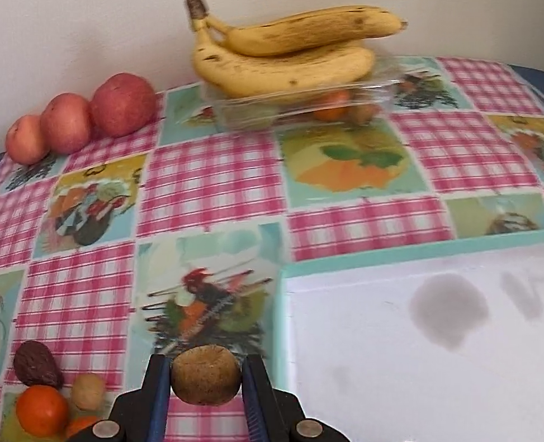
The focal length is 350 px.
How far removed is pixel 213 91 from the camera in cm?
29.0

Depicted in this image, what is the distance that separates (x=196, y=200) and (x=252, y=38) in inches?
6.45

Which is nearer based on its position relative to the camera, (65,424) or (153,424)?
(153,424)

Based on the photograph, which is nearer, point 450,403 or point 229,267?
point 450,403

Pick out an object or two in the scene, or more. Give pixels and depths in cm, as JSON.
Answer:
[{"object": "brown kiwi", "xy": [205, 375], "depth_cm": 10.7}]

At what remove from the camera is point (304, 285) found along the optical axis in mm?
218

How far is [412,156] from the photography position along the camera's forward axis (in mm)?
283

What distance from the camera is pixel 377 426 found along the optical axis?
0.535 feet

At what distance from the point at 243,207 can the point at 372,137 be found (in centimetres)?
14.0

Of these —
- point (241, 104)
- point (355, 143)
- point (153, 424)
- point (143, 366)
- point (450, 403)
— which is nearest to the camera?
point (153, 424)

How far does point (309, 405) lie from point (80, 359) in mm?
168

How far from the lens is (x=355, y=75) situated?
290 mm

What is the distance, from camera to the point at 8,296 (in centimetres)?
25.2

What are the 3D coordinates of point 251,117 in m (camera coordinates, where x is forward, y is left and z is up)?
(0.293, 0.015, 0.091)

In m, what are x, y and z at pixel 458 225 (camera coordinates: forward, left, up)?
(0.236, -0.144, 0.002)

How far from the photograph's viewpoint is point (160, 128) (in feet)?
1.23

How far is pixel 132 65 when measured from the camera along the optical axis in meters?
0.40

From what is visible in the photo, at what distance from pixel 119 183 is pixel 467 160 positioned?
33.0cm
